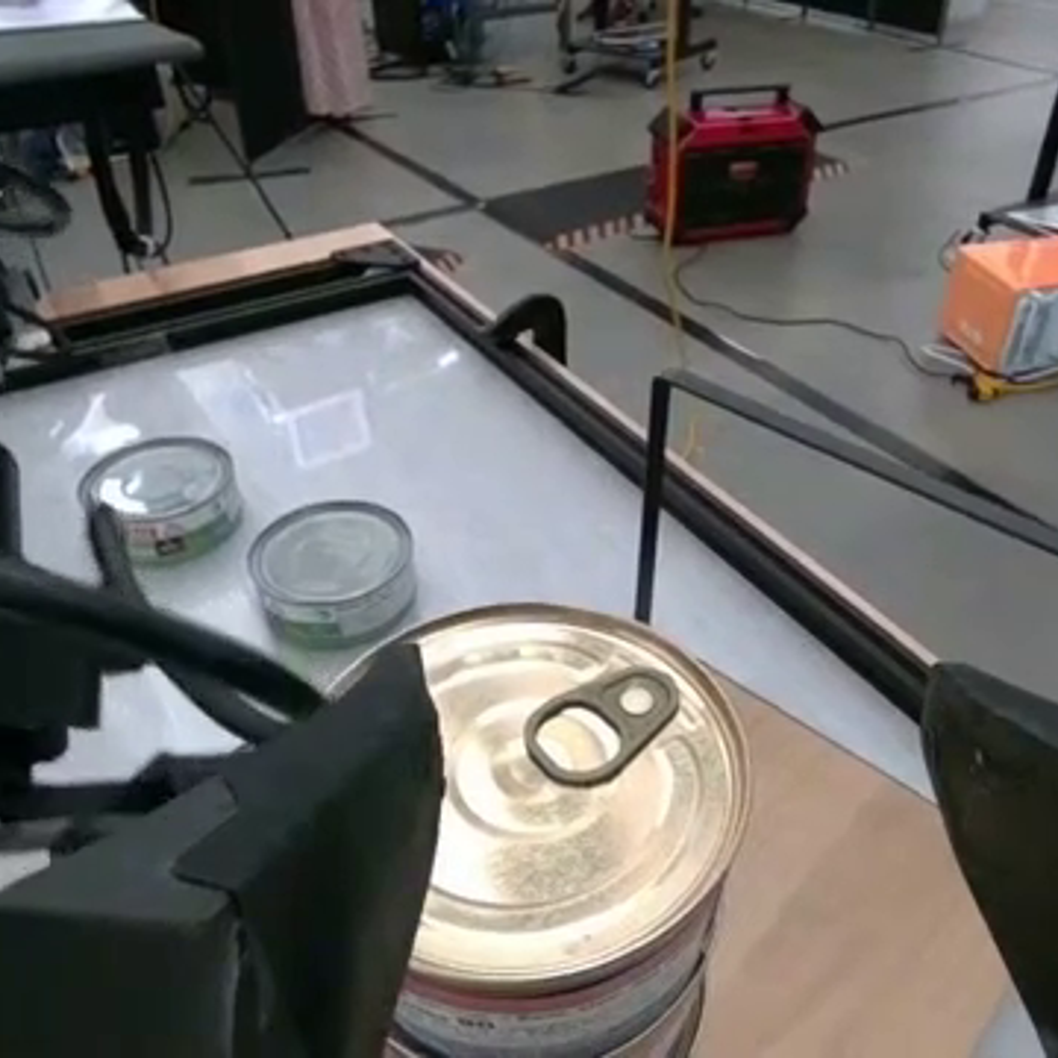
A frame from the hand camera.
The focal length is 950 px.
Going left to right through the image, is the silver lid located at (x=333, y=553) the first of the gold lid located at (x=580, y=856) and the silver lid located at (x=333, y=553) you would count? Yes
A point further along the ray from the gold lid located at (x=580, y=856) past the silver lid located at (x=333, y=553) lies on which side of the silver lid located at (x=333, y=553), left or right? Left
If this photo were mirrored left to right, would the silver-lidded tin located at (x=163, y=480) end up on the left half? No
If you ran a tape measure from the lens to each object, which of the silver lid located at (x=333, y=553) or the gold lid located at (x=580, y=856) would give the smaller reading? The gold lid
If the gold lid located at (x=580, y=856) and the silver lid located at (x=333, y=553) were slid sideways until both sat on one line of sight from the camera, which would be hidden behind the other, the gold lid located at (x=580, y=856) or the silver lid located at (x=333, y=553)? The silver lid
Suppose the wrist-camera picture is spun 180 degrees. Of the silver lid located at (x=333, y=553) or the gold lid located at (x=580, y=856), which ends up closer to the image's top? The gold lid
